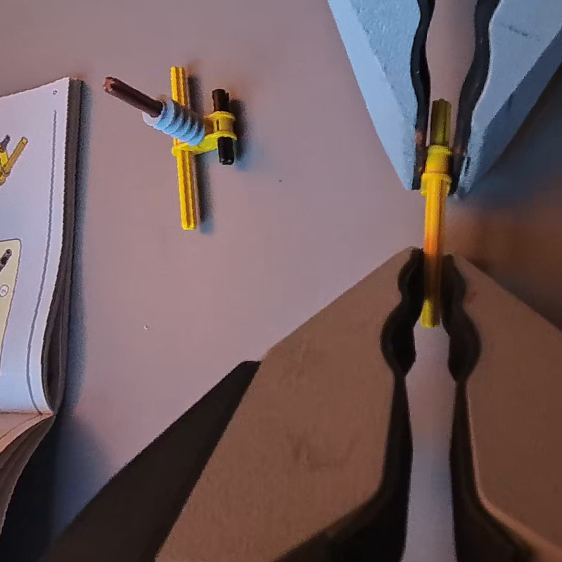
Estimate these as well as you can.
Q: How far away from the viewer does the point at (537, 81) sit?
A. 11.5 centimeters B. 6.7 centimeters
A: A.
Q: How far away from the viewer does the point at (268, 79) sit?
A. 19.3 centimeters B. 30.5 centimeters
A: A.
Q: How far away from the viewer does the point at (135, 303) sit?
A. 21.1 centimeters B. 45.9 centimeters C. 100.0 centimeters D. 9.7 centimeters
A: A.
